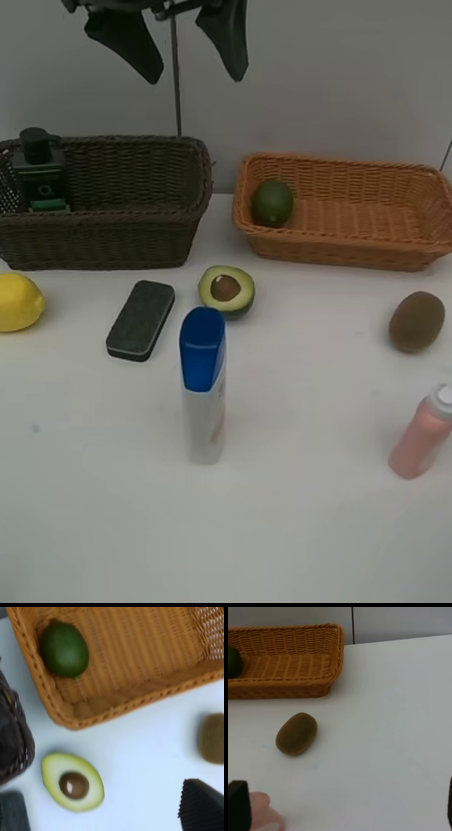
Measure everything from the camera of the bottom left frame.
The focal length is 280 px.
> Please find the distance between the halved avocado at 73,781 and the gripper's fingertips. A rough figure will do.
Approximately 24 centimeters.
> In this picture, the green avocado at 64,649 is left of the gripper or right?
The green avocado at 64,649? left.
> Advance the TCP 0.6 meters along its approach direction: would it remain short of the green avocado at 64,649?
No
